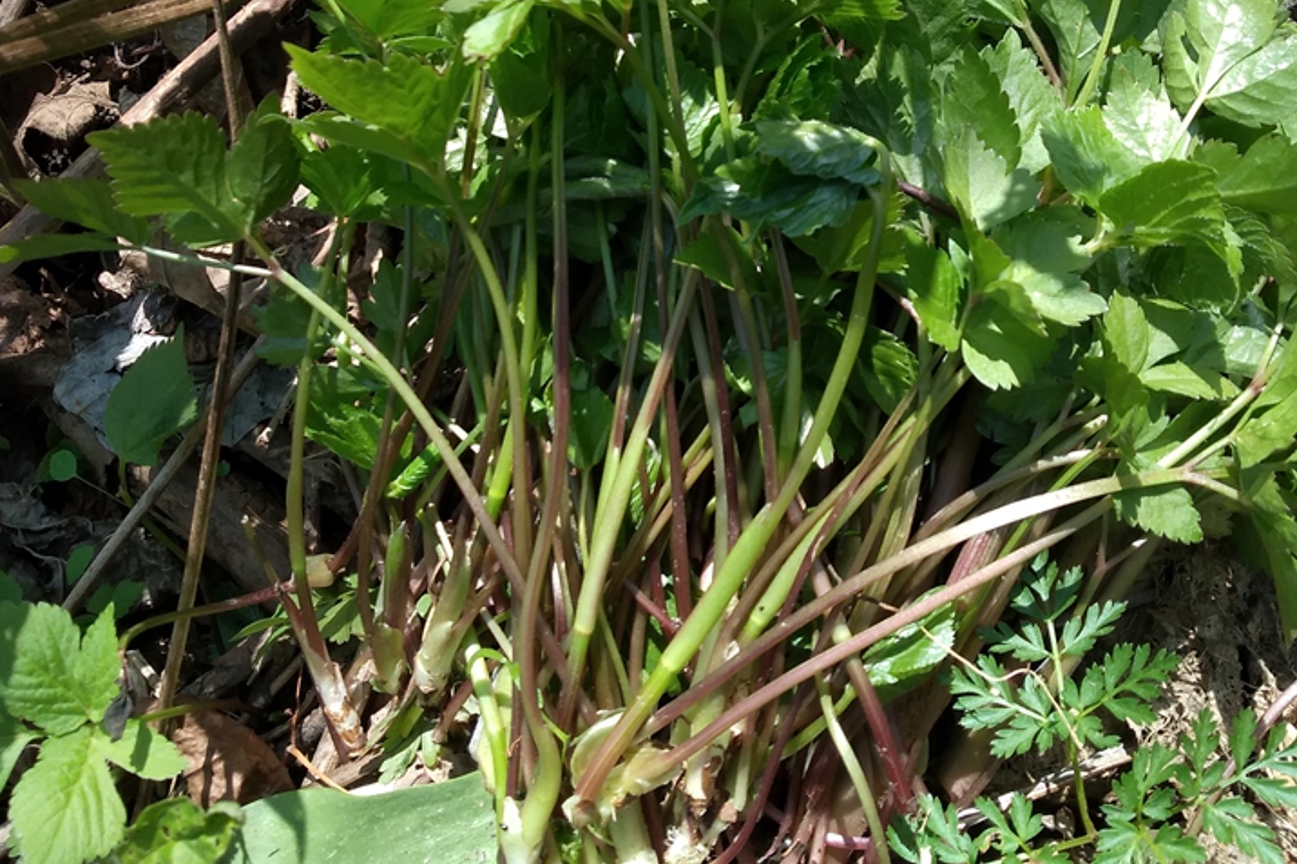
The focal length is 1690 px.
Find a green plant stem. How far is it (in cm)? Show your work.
Location: (745, 544)
Opposite edges: (587, 805), (881, 196)
Size in the image = sqrt((881 - 587)**2 + (805 - 196)**2) = 676 px
Physical size ~ 16.9 cm
Depth = focal length * physical size / size in the image = 1690 * 16.9 / 676 = 42.2 cm
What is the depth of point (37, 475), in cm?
52.9
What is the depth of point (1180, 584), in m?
0.485
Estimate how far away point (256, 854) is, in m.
0.451
